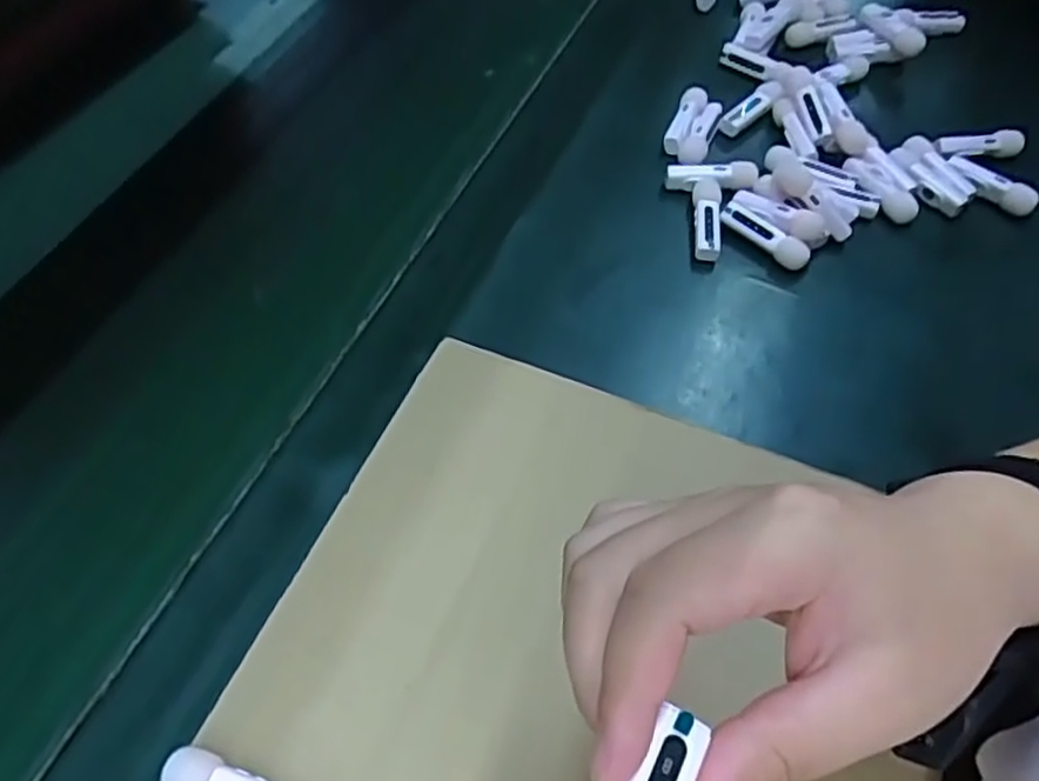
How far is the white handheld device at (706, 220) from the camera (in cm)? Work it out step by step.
Endpoints: (706, 178), (706, 262)
Physical size ≈ 5.8 cm
Apparent size = 262 - 178 = 84 px
Focal length ≈ 780 px
Depth = focal length * physical size / apparent size = 780 * 5.8 / 84 = 53.9 cm
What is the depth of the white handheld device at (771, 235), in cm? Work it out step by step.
Endpoints: (722, 211), (807, 263)
Physical size ≈ 6.8 cm
Apparent size = sqrt((807 - 722)^2 + (263 - 211)^2) = 100 px
Depth = focal length * physical size / apparent size = 780 * 6.8 / 100 = 53.0 cm
